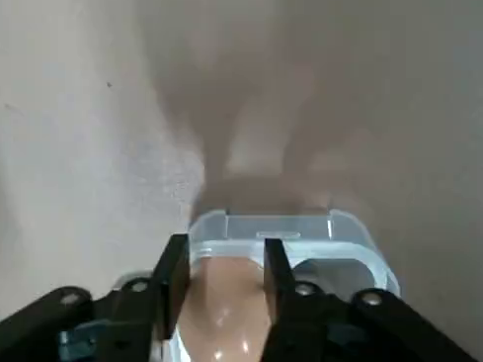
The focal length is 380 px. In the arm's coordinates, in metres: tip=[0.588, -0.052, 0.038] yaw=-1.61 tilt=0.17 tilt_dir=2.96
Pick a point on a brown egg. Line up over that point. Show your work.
Brown egg: at (224, 320)
Going straight down, the gripper lands at: (229, 254)
Offset right in the image ≈ 0.000 m
Offset up in the image ≈ -0.016 m
Image right, in the arm's axes = (cos(yaw), sin(yaw)) = (cos(-1.61), sin(-1.61)) = (-0.039, -0.999)
Image up, in the arm's axes = (-sin(yaw), cos(yaw)) = (0.999, -0.039)
Move = offset right × image right + offset up × image up = 0.000 × (-0.039, -0.999) + (-0.016) × (0.999, -0.039) = (-0.016, 0.001) m
New position = tip + move = (0.588, -0.052) + (-0.016, 0.001) = (0.572, -0.051) m
Length of the move = √((-0.016)² + 0.001²) = 0.016 m
Already lined up (within 0.02 m)? 0.016 < 0.02, so yes
